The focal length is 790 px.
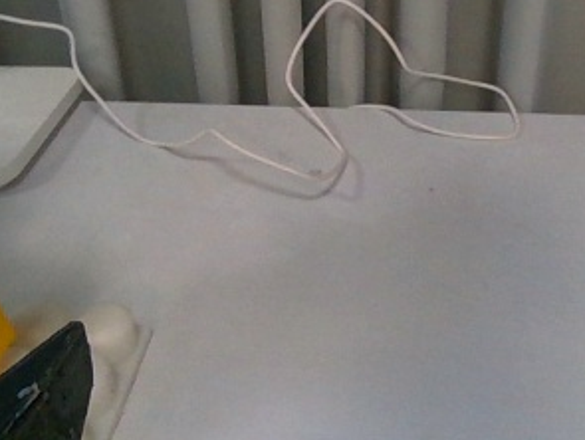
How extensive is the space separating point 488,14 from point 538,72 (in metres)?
0.059

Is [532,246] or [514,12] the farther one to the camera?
[514,12]

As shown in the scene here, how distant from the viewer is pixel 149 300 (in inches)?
16.58

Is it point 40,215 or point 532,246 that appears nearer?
point 532,246

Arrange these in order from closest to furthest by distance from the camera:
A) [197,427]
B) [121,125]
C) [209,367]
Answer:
[197,427]
[209,367]
[121,125]

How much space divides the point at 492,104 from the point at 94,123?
30.1 cm

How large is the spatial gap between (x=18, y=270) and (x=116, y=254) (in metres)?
0.053

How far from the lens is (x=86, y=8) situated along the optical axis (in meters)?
0.600

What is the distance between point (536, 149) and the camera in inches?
20.96

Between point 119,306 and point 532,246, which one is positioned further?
point 532,246

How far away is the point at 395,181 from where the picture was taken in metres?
0.505

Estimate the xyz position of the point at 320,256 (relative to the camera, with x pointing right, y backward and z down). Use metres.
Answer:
(0.016, -0.444, 0.020)

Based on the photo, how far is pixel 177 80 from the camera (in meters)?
0.657

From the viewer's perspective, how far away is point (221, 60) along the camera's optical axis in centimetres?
61.5

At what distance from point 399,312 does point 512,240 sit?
0.090 metres

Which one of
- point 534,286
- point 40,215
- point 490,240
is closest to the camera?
point 534,286

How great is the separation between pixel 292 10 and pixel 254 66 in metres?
0.073

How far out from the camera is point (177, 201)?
496 millimetres

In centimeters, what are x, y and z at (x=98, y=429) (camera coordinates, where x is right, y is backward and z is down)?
(-8.3, -34.8, 8.9)

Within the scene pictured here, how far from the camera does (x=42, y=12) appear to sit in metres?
0.639

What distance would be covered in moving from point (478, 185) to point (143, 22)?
309 mm

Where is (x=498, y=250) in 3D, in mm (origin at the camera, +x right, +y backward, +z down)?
(116, -442, 17)

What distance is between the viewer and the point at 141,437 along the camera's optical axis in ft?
1.141
